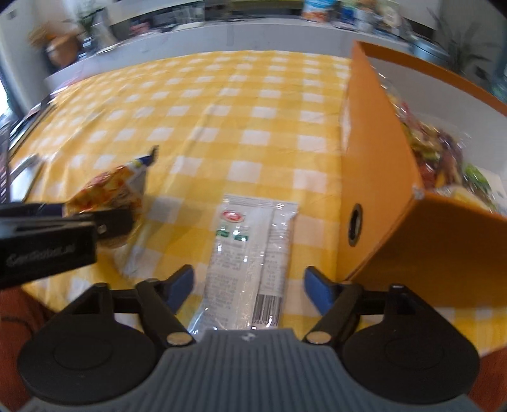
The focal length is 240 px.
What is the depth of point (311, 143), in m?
0.25
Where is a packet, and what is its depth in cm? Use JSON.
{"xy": [243, 289], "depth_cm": 16.0}
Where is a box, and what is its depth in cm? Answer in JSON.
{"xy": [409, 235], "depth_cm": 8.0}
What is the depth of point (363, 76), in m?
0.14
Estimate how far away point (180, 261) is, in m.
0.18
